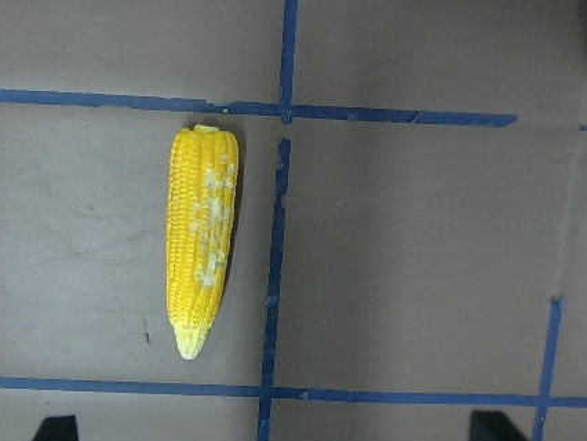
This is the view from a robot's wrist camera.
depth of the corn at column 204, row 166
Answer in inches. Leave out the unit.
18.2
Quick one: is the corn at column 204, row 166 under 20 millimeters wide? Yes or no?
No
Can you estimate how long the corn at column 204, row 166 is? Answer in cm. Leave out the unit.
18.3
